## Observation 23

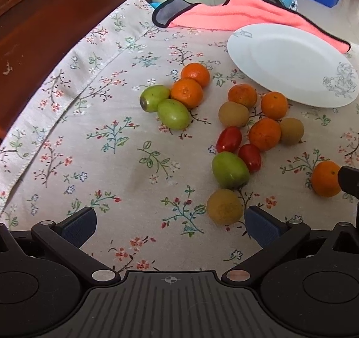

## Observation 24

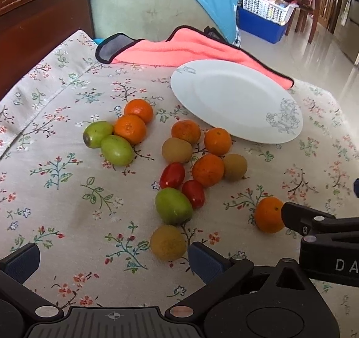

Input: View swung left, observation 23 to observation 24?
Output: No
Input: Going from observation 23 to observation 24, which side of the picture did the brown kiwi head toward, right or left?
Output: Left
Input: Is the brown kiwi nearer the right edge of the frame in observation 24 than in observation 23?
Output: No
